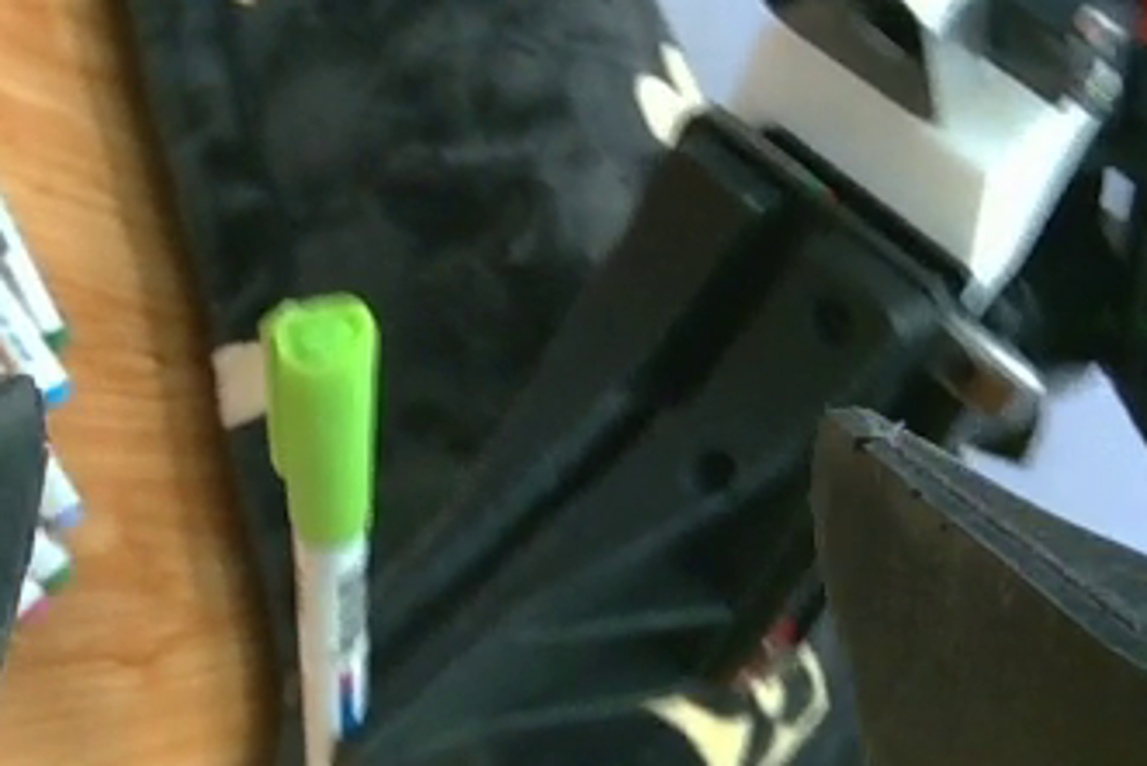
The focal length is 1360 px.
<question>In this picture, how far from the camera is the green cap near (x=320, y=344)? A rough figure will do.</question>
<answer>16 centimeters</answer>
